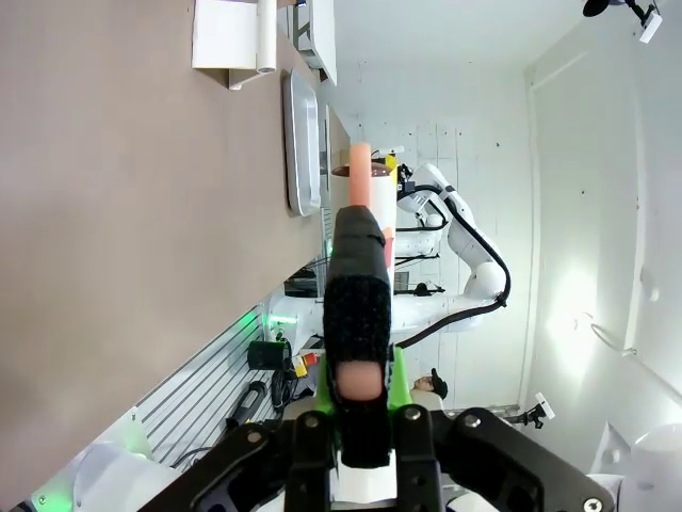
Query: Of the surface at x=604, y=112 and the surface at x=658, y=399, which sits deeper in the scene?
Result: The surface at x=604, y=112
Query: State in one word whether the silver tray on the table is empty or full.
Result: Empty
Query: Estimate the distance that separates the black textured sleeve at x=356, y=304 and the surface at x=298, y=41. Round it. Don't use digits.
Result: One hundred sixty-six centimetres
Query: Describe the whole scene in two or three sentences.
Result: The view appears turned on its side, with a wide brown tabletop on the left and a white-walled room on the right. A black gripper reaches in from the bottom edge, and a white robot arm with a black cable stands beyond it. A shallow silver tray and a white item with a rolled edge sit on the table, and green light glows near the metal slats.
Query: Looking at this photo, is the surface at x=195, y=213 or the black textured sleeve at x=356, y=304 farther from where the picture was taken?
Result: The surface at x=195, y=213
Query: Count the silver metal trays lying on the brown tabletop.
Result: One tray
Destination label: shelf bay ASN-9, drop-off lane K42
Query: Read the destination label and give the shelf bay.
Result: ASN-9
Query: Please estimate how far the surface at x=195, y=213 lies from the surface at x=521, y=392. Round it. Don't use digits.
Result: Four hundred twenty centimetres
